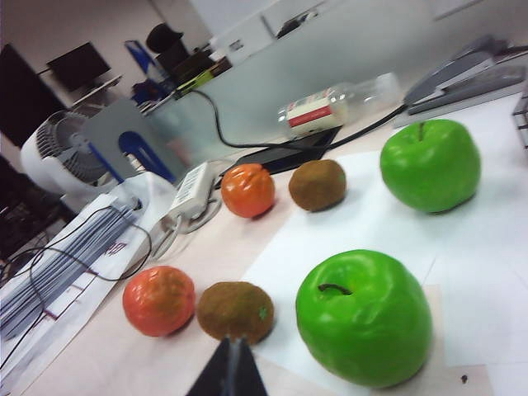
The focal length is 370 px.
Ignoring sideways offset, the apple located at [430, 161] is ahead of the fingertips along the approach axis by 21.5cm.
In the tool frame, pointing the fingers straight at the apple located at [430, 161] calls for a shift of 13.5cm right and 5.3cm down.
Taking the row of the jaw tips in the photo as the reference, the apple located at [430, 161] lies above it.
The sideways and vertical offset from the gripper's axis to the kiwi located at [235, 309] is 2.2cm left and 16.1cm down.
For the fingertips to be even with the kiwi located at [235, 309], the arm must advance 15.4cm.
